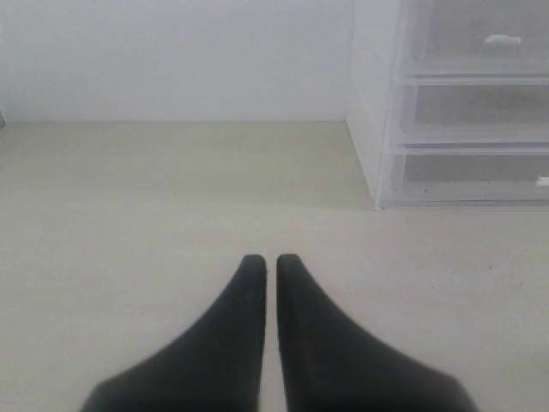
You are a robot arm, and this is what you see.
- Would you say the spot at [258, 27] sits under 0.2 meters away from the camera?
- no
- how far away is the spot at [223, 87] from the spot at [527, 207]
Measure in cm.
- 43.9 centimeters
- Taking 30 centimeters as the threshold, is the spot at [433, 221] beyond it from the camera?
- yes
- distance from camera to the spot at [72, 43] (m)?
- 0.626 meters
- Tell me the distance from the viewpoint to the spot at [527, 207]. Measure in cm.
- 46.9 centimeters
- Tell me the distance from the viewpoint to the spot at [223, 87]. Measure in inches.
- 25.7 inches
